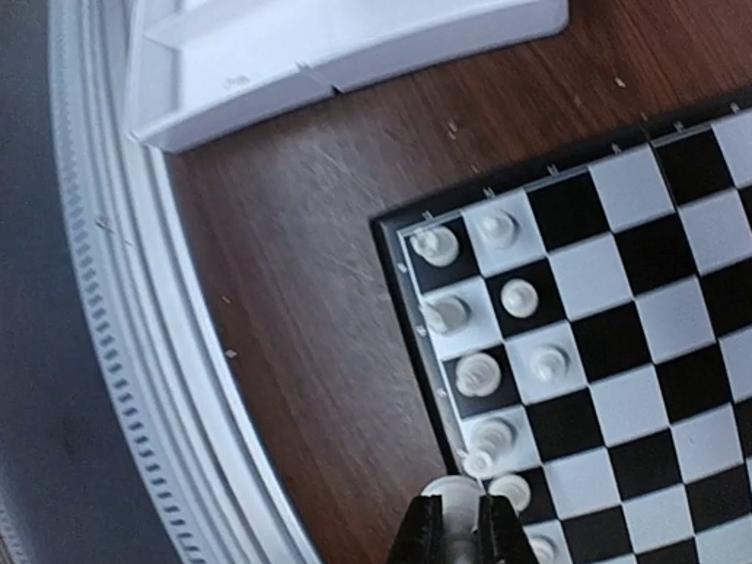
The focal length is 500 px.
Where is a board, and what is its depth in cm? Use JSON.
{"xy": [695, 459], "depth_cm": 20.1}
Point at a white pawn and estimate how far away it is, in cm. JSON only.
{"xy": [521, 296], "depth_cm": 22.0}
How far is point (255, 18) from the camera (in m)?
0.285
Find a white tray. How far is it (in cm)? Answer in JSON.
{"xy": [271, 10], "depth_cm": 28.2}
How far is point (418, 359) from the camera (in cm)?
23.6
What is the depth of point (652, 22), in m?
0.230
